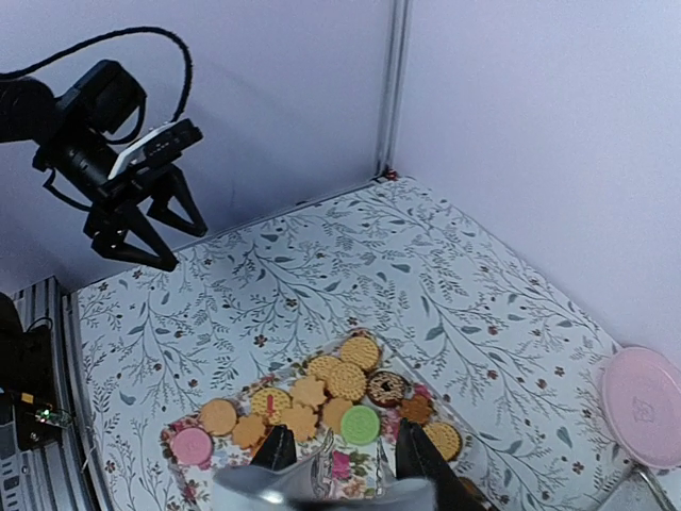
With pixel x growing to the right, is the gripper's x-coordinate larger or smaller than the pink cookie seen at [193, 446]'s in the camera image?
larger

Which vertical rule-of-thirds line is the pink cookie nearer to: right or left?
left

